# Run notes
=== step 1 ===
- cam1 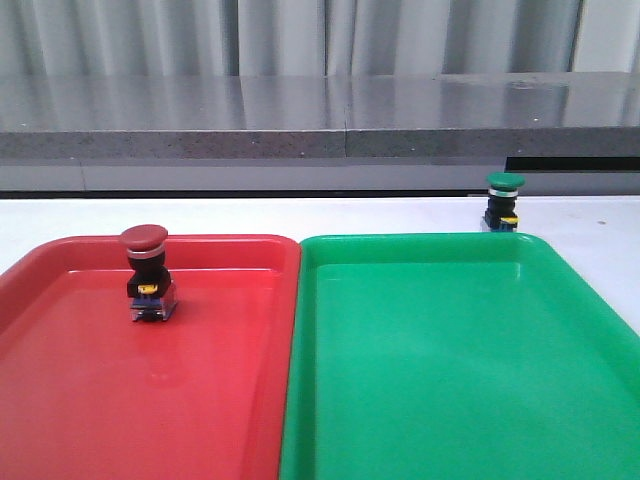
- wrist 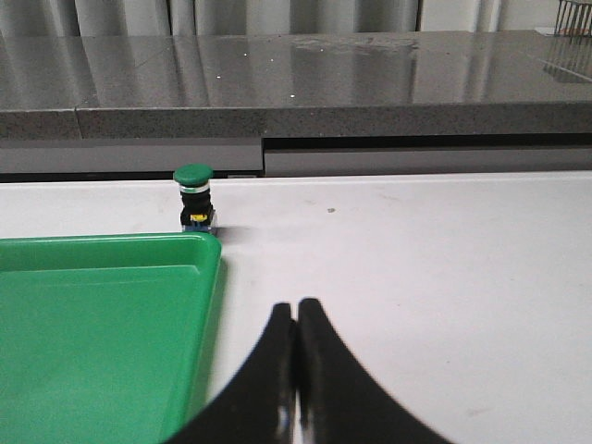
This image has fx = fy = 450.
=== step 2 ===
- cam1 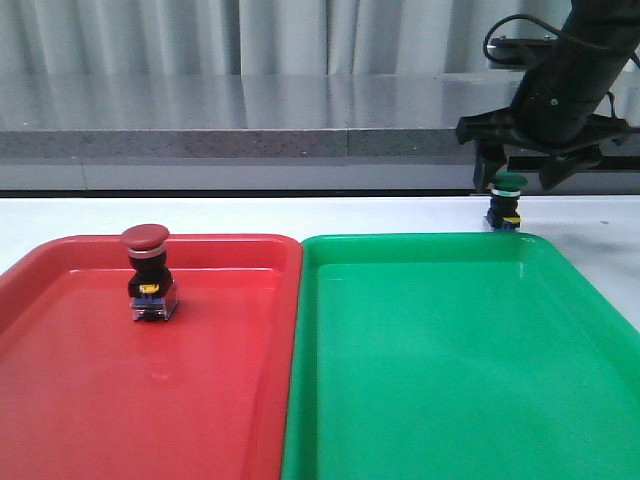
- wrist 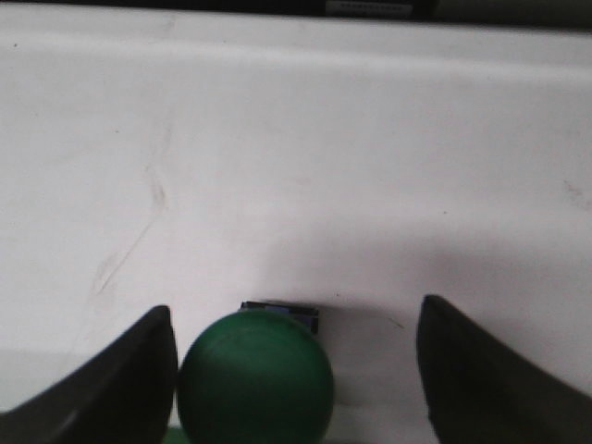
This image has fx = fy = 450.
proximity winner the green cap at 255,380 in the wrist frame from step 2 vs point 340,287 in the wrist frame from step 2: the green cap at 255,380 in the wrist frame from step 2
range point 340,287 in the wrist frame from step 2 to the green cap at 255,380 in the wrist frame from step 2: 8.4 cm
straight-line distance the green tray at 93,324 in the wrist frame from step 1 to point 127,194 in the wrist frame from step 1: 23.2 cm
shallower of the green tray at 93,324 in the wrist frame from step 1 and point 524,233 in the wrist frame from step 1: the green tray at 93,324 in the wrist frame from step 1
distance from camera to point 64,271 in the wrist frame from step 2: 19.5 cm
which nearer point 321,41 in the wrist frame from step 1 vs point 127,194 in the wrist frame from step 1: point 127,194 in the wrist frame from step 1
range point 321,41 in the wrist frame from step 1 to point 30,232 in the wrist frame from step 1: 70.1 cm
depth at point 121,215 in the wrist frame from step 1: 51.9 cm
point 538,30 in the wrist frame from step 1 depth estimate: 106.0 cm
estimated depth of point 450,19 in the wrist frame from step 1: 106.9 cm
